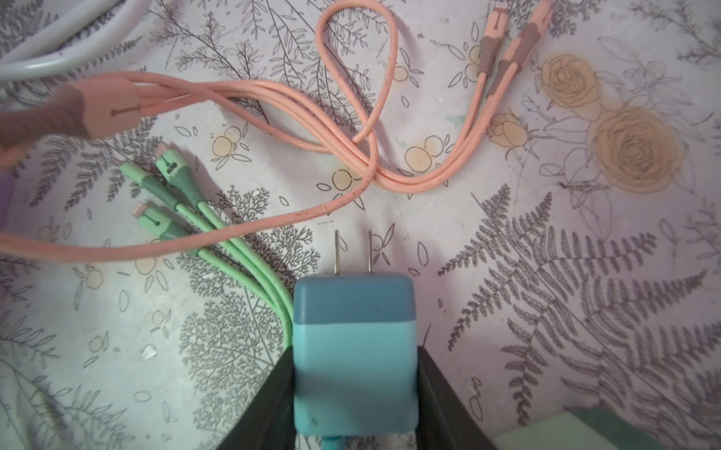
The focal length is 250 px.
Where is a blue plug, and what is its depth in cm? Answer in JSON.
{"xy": [353, 331], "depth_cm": 8.1}
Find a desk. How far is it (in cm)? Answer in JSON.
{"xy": [585, 311], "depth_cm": 10.5}
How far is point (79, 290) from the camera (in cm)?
11.4
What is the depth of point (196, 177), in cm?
12.2
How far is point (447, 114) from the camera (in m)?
0.122
